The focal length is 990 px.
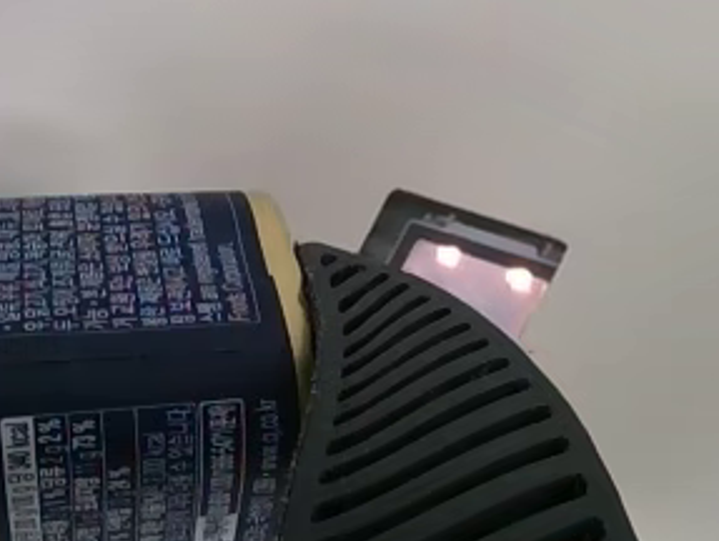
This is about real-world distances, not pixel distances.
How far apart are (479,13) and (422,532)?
304 mm

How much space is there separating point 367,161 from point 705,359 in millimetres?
127

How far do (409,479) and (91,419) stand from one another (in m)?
0.035

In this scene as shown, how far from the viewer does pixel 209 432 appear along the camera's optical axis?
106mm

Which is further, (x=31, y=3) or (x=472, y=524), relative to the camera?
(x=31, y=3)

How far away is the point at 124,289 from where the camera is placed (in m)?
0.110

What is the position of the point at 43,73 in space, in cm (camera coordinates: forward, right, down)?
(41.9, -13.9, -8.7)

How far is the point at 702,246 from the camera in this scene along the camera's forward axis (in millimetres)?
306

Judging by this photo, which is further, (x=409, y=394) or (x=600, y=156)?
(x=600, y=156)

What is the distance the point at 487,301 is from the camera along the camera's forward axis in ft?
1.051

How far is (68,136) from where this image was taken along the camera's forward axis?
0.400 meters

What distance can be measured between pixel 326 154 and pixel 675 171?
4.51 inches

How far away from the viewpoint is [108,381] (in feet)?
0.336

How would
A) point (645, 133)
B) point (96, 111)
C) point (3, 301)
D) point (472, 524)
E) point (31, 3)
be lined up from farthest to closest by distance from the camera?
point (31, 3)
point (96, 111)
point (645, 133)
point (3, 301)
point (472, 524)

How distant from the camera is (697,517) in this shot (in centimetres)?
27.8

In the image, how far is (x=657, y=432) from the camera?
0.289 m

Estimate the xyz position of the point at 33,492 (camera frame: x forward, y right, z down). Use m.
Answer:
(0.102, -0.035, 0.024)

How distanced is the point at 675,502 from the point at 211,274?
0.670ft

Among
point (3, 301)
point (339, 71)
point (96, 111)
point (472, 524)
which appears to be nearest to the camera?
point (472, 524)

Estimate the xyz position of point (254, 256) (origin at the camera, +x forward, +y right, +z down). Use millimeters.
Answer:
(118, -13, -2)

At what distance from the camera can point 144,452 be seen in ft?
0.342

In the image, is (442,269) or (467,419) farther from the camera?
(442,269)

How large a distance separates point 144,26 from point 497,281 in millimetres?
193
